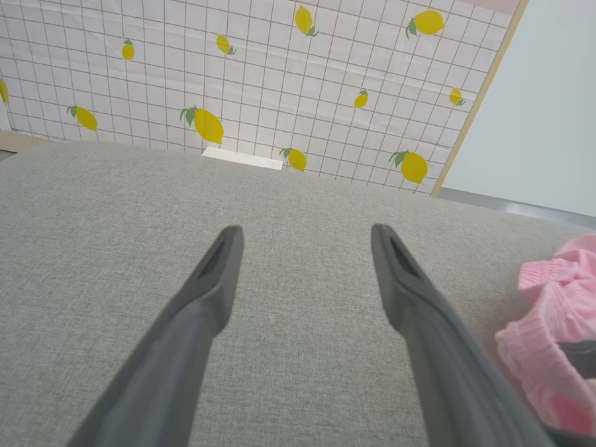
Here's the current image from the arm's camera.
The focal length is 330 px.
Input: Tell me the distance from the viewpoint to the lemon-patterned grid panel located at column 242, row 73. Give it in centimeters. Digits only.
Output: 77.2
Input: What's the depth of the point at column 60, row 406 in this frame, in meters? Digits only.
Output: 0.153
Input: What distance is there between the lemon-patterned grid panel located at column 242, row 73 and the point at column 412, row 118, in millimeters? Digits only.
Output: 443
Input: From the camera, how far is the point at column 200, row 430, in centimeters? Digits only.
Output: 15.7
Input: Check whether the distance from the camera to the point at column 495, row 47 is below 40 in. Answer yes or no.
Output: yes
